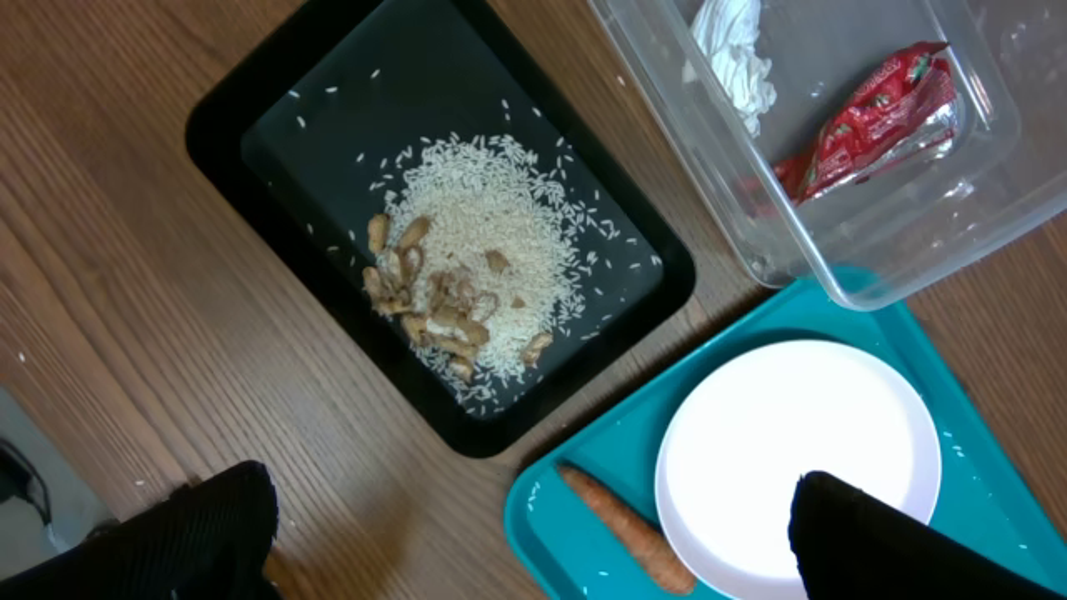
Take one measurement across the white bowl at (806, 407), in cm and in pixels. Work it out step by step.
Physical size ≈ 18.6 cm
Edge pixels: (668, 539), (913, 390)
Size in pixels = sqrt((913 - 668)^2 + (539 - 390)^2) = 287 px
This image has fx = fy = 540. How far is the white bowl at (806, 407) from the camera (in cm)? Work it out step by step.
Depth = focal length * physical size / size in pixels = 540 * 18.6 / 287 = 35.0 cm
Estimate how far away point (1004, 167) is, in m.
0.341
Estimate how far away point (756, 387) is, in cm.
35.7
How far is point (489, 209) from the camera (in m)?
0.349
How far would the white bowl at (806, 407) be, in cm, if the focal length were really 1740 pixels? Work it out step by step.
Depth = focal length * physical size / size in pixels = 1740 * 18.6 / 287 = 112.8 cm
